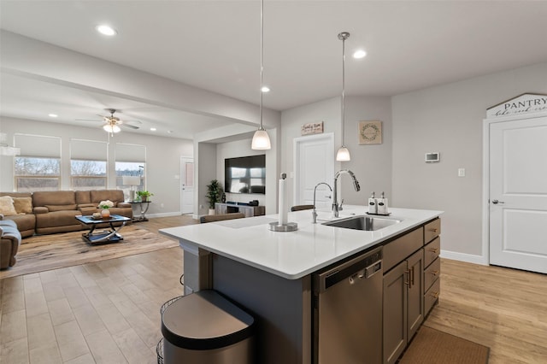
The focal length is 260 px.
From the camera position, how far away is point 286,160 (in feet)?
17.6

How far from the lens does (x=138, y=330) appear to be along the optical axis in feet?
6.77

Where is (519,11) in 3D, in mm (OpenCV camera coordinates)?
(2160, -1499, 2246)

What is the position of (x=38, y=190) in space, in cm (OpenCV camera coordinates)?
(-579, 20, 630)

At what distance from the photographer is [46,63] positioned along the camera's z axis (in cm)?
274

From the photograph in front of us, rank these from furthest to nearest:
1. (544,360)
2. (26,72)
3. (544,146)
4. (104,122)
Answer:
(104,122), (544,146), (26,72), (544,360)

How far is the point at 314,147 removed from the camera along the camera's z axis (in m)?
4.92

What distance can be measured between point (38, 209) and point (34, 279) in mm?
3332

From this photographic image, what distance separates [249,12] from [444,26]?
1.86 meters

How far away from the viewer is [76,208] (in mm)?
6250

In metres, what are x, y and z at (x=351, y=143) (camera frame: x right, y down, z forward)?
(1.36, -0.66, 4.45)

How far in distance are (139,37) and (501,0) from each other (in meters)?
3.31

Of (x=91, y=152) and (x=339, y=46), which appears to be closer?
(x=339, y=46)

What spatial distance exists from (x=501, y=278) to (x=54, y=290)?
5.17m

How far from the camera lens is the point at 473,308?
7.92 ft

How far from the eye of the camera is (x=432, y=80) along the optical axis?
3762mm

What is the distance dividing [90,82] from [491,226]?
5.52 metres

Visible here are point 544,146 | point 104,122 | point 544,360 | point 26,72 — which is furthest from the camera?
point 104,122

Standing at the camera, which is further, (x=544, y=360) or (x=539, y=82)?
(x=539, y=82)

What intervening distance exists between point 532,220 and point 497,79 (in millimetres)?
1925

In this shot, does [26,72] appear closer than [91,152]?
Yes

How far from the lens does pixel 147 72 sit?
349 centimetres

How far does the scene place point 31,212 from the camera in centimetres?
552
